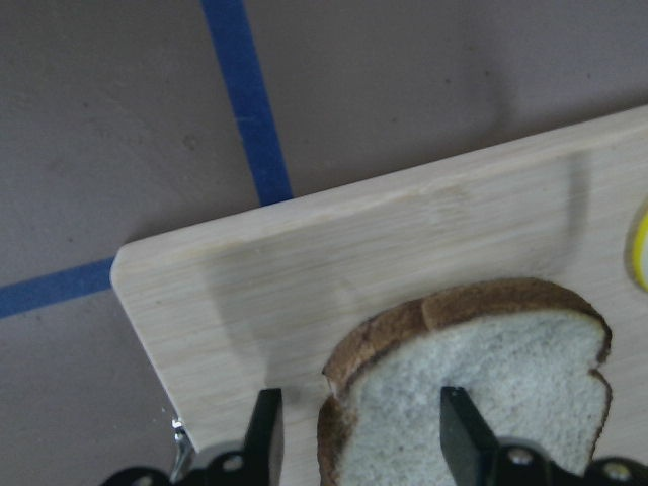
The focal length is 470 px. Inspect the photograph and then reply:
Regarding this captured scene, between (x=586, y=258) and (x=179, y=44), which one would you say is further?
(x=586, y=258)

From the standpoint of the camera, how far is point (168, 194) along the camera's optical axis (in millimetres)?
133

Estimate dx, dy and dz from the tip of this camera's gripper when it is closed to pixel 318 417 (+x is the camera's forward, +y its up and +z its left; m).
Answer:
(0.003, -0.003, 0.014)

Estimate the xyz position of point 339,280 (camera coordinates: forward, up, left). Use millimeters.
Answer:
(139, -11, -4)

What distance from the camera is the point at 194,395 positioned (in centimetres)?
14.7

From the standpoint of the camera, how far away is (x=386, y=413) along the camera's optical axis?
0.15m

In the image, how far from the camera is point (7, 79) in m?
0.11

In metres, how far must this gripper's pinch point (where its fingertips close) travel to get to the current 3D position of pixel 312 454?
0.03

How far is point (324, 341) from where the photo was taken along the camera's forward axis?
148 millimetres

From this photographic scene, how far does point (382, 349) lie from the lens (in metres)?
0.14

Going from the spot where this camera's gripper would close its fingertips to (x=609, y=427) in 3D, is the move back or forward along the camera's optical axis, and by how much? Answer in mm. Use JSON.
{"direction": "forward", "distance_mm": 39}

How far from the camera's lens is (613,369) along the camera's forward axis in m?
0.18

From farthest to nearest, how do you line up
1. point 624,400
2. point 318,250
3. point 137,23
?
point 624,400 → point 318,250 → point 137,23

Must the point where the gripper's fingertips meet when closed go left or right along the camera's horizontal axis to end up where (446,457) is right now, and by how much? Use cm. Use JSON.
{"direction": "right", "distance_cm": 2.5}

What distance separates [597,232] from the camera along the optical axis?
14.8 centimetres

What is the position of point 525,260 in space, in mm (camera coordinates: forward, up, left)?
(149, -6, -63)

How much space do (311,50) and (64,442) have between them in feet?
0.51

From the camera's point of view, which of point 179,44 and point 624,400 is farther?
point 624,400

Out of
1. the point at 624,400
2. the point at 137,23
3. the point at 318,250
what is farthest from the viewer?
the point at 624,400

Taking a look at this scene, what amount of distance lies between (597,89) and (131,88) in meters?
0.13

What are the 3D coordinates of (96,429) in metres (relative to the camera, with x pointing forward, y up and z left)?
(0.166, -0.066, 0.081)

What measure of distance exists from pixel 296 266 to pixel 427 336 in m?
0.04

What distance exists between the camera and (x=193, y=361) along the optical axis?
5.57 inches

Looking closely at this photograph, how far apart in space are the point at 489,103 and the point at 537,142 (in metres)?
0.02

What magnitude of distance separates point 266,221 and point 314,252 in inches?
0.63

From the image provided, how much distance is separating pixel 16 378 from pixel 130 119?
0.09m
